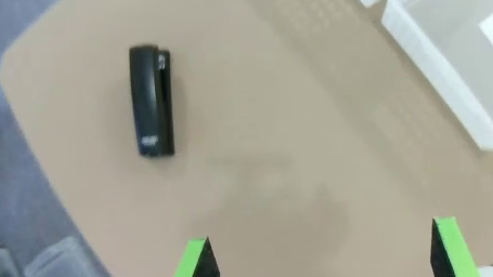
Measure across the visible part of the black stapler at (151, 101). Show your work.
Actual span ~ 11.2 cm
Opposite edges: (148, 45), (154, 156)
Span in the image = sqrt((154 - 148)**2 + (156 - 45)**2) = 111 px
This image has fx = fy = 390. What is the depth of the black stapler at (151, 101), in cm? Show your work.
Distance = focal length * actual span / span in the image = 390 * 11.2 / 111 = 39.4 cm
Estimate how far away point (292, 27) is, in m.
0.434
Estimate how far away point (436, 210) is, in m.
0.416
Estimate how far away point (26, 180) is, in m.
1.268
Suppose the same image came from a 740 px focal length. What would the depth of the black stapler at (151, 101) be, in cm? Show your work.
Distance = focal length * actual span / span in the image = 740 * 11.2 / 111 = 74.7 cm
